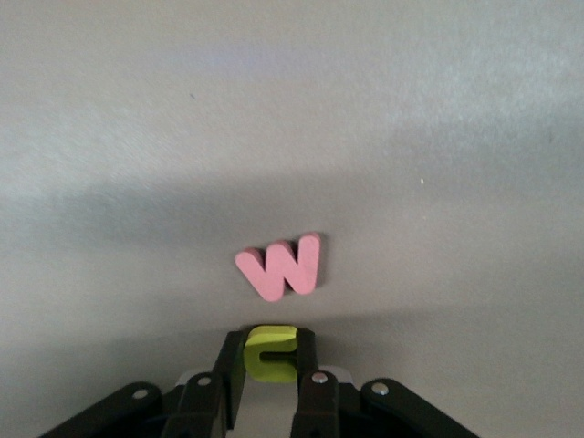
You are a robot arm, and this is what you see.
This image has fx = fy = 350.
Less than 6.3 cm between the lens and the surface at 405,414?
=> No
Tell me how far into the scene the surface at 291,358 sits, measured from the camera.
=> 15.1 cm
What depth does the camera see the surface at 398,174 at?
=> 14.4 cm
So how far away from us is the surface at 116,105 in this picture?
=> 15.0 cm
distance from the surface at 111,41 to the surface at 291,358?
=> 15.3 cm
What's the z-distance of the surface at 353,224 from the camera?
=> 14.9 cm
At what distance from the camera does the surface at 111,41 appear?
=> 14.5 cm
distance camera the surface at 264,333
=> 15.1 cm
